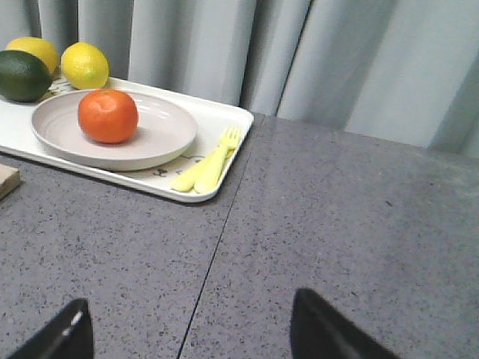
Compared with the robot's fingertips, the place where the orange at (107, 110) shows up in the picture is higher.
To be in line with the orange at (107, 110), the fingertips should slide 92 millimeters to the left.
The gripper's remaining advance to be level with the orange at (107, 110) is 409 millimeters.
